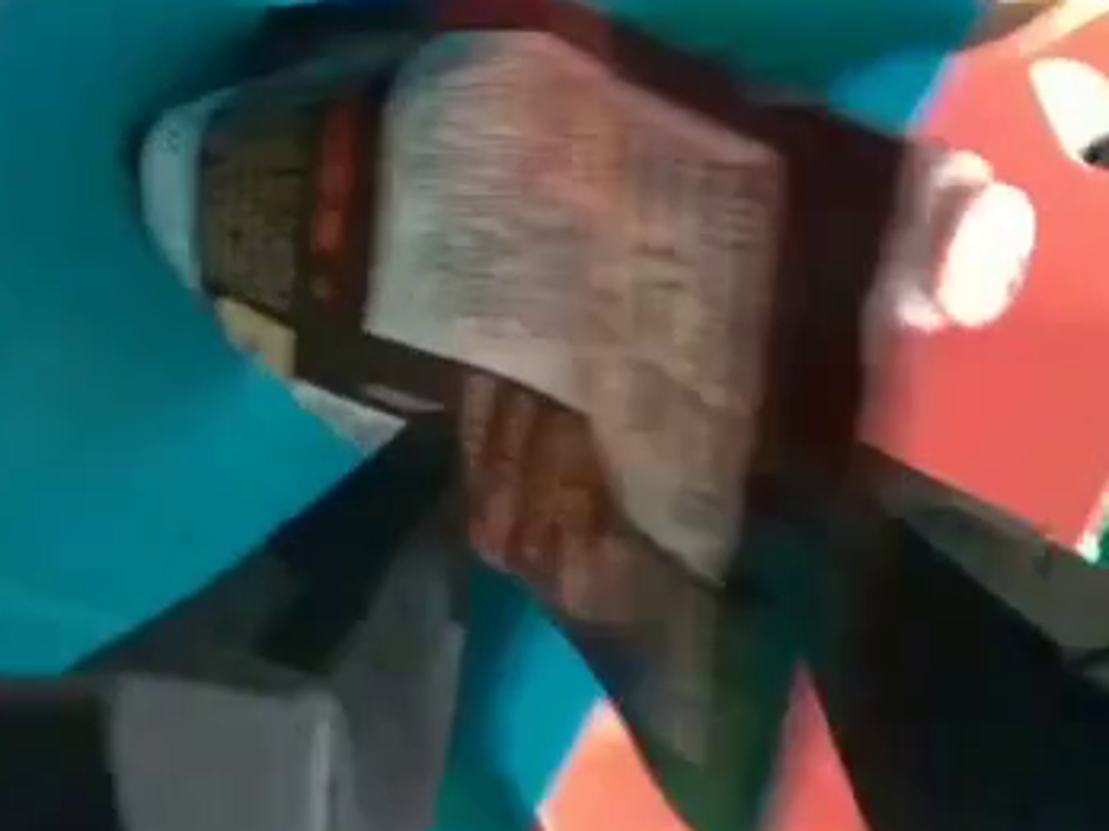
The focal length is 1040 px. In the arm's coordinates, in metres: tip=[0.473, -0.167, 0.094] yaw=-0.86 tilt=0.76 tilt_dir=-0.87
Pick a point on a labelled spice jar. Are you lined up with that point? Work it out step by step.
Labelled spice jar: pixel (554, 311)
Where the gripper would land if lowered straight down: (572, 427)
Gap right in the image ~ -0.004 m
Gap up in the image ~ 0.015 m
Image right, in the arm's axes = (cos(yaw), sin(yaw)) = (cos(-0.86), sin(-0.86)) = (0.652, -0.758)
Image up, in the arm's axes = (-sin(yaw), cos(yaw)) = (0.758, 0.652)
Move = gap right * image right + gap up * image up = -0.004 * (0.652, -0.758) + 0.015 * (0.758, 0.652) = (0.009, 0.013) m
New position = tip + move = (0.473, -0.167) + (0.009, 0.013) = (0.482, -0.154) m
Length of the move = sqrt(0.009**2 + 0.013**2) = 0.016 m
Lined up (within 0.02 m)? 0.016 < 0.02, so yes
